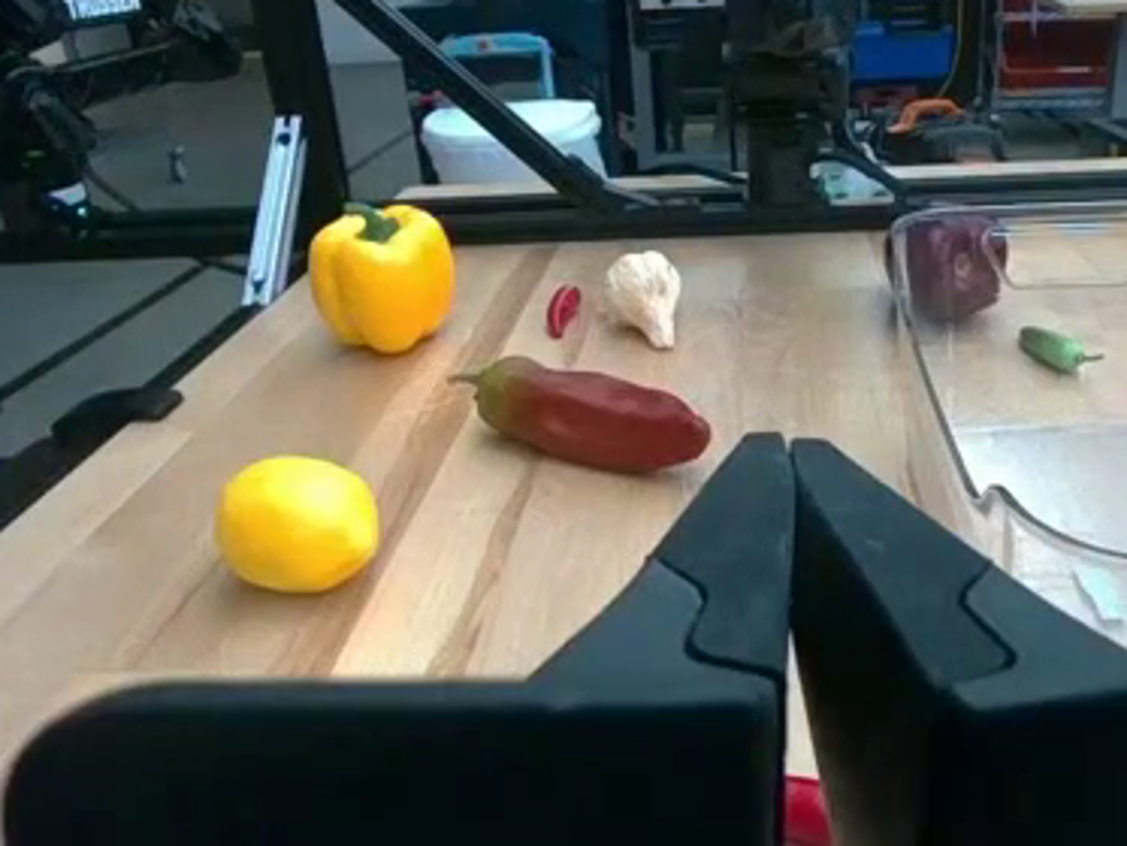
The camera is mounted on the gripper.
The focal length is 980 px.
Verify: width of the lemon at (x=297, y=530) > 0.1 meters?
No.
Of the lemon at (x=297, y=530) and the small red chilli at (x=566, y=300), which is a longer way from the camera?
The small red chilli.
